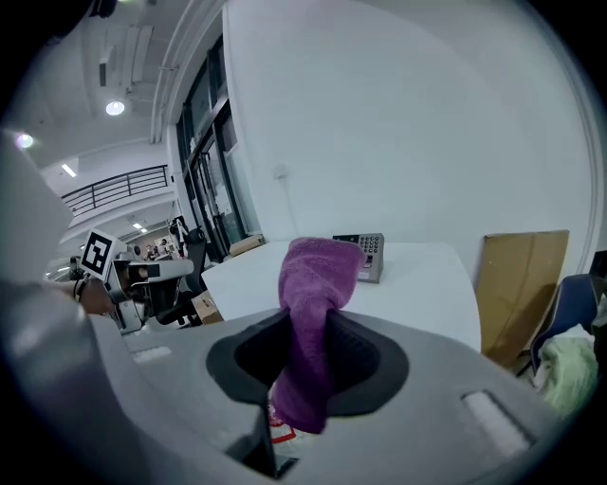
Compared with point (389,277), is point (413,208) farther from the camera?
yes
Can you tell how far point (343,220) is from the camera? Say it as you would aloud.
seventy-seven centimetres
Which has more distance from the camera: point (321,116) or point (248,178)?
point (248,178)
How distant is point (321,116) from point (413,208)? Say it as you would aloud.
sixty-seven centimetres
